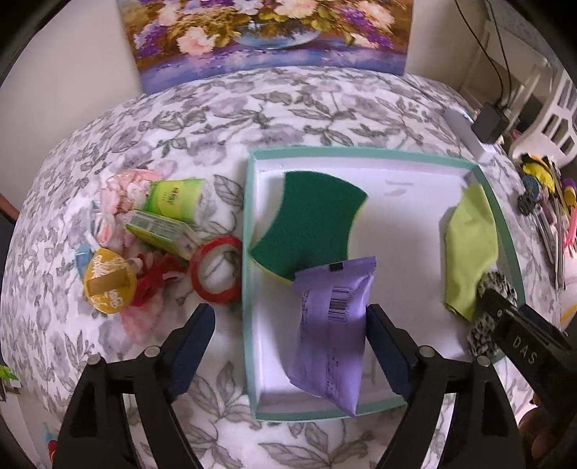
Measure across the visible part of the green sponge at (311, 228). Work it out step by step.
Real span ≈ 6.0 cm
Edges: (277, 212), (348, 245)
Apparent span = √((348 − 277)² + (245 − 212)²) = 78 px
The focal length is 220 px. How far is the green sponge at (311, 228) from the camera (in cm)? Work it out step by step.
Depth = focal length × real span / apparent span = 220 × 6.0 / 78 = 16.9 cm
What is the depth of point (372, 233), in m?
0.195
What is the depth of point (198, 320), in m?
0.090
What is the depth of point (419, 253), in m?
0.186
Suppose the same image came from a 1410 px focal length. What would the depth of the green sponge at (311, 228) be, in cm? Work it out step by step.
Depth = focal length × real span / apparent span = 1410 × 6.0 / 78 = 108.5 cm
